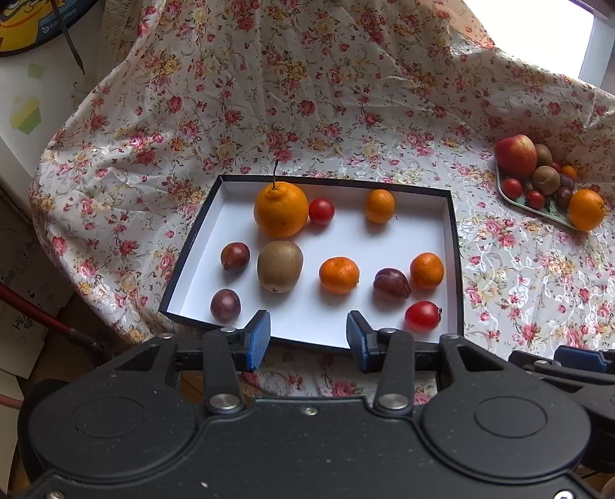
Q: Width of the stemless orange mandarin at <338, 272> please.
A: 43 mm
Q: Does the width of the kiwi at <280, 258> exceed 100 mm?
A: nope
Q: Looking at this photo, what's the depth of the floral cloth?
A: 415 mm
